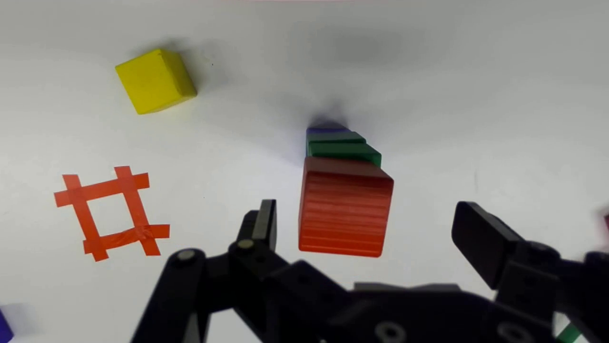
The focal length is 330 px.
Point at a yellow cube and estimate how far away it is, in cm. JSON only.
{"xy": [155, 79], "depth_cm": 31.4}
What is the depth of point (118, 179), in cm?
38.7
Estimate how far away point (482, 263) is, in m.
0.139
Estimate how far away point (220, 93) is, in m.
0.366
